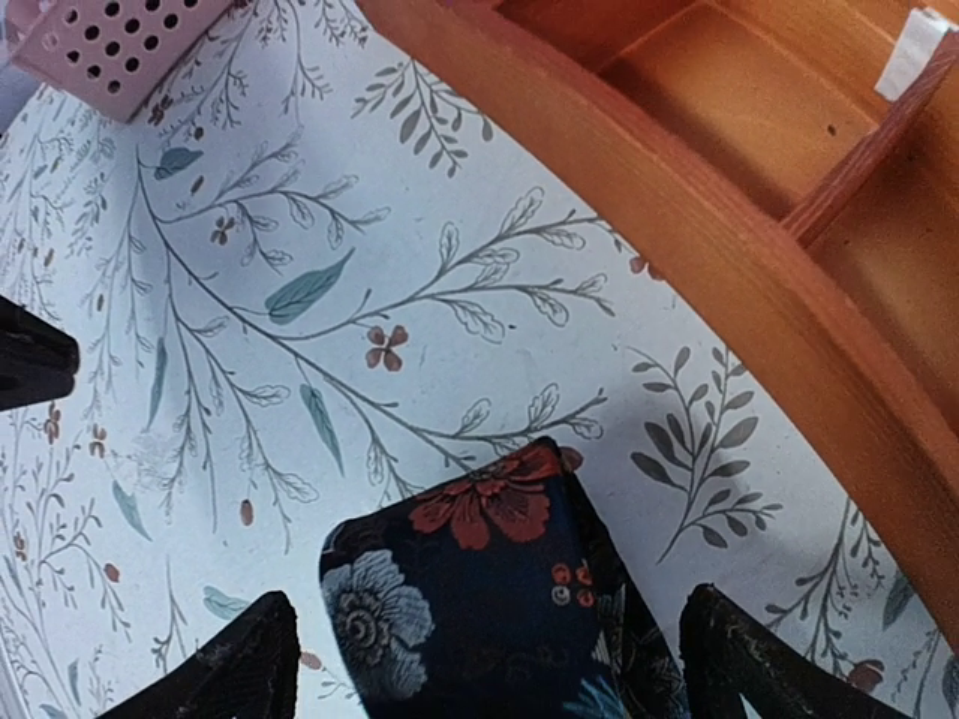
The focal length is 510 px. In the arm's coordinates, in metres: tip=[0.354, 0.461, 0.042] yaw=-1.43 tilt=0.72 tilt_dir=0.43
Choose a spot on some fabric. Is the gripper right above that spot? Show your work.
Fabric: at (481, 598)
Going straight down, the gripper lands at: (488, 617)
Gap right in the image ≈ 0.005 m
Gap up in the image ≈ 0.009 m
Image right, in the arm's axes = (cos(yaw), sin(yaw)) = (cos(-1.43), sin(-1.43)) = (0.140, -0.990)
Image up, in the arm's axes = (-sin(yaw), cos(yaw)) = (0.990, 0.140)
Move = gap right · image right + gap up · image up = 0.005 · (0.140, -0.990) + 0.009 · (0.990, 0.140) = (0.010, -0.004) m
Target = tip + move = (0.354, 0.461) + (0.010, -0.004) = (0.364, 0.457) m
Distance to move = √(0.010² + (-0.004)²) = 0.011 m
Lined up (within 0.02 m)? 0.011 < 0.02, so yes
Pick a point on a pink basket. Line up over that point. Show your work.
Pink basket: at (105, 51)
Going straight down, the gripper lands at: (488, 617)
Gap right in the image ≈ -0.182 m
Gap up in the image ≈ 0.221 m
Image right, in the arm's axes = (cos(yaw), sin(yaw)) = (cos(-1.43), sin(-1.43)) = (0.140, -0.990)
Image up, in the arm's axes = (-sin(yaw), cos(yaw)) = (0.990, 0.140)
Move = gap right · image right + gap up · image up = -0.182 · (0.140, -0.990) + 0.221 · (0.990, 0.140) = (0.193, 0.211) m
Target = tip + move = (0.354, 0.461) + (0.193, 0.211) = (0.547, 0.672) m
Distance to move = √(0.193² + 0.211²) = 0.286 m
Lined up before moving (within 0.02 m)? 0.286 ≥ 0.02, so no
